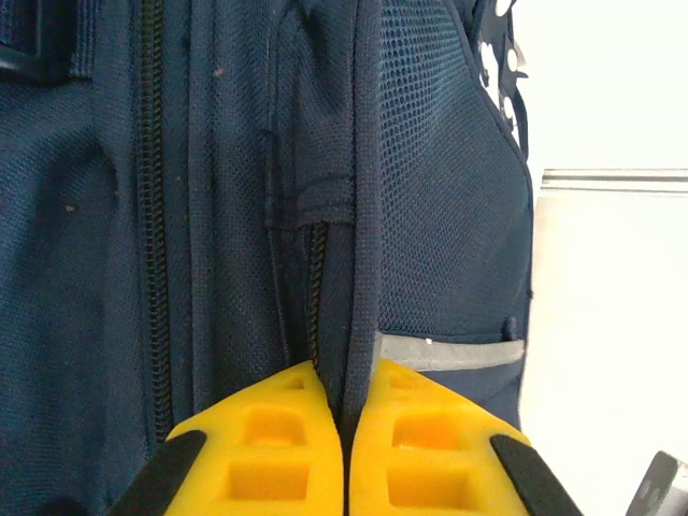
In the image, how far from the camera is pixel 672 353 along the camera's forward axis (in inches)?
23.23

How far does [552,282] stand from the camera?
71.1 centimetres

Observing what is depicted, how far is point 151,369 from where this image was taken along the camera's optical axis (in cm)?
10.0

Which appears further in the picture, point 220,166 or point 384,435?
point 220,166

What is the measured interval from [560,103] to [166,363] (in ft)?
2.049

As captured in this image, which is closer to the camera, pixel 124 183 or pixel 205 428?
pixel 205 428

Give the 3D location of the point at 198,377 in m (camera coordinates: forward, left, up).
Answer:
(0.096, 0.033, -0.028)

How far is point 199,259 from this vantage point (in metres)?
0.093

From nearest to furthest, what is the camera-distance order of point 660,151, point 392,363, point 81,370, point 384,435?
point 384,435
point 392,363
point 81,370
point 660,151

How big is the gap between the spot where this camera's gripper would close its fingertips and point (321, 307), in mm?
26

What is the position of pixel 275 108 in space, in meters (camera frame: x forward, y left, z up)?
(0.090, 0.014, 0.032)

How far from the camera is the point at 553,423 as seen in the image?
64.5 centimetres

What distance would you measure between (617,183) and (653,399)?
0.336 meters

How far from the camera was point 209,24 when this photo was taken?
0.298 ft

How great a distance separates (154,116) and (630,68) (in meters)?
0.560

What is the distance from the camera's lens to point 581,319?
669mm

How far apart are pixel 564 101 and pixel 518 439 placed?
61.6cm

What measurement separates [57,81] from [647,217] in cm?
78.8

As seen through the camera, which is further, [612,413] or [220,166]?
[612,413]

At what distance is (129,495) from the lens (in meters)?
0.050

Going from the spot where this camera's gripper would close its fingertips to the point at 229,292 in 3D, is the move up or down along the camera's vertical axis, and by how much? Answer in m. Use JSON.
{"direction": "up", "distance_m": 0.021}

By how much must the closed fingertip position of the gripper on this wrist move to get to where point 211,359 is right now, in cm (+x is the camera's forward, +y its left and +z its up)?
(0.1, 3.1, 0.6)

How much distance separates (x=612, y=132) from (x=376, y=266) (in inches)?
26.19

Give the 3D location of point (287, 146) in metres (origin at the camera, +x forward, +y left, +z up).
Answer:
(0.090, 0.012, 0.023)

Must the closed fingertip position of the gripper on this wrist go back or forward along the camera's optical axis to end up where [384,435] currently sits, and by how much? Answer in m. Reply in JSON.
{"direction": "back", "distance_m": 0.032}

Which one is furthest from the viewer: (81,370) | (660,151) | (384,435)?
(660,151)

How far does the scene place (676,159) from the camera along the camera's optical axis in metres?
0.603
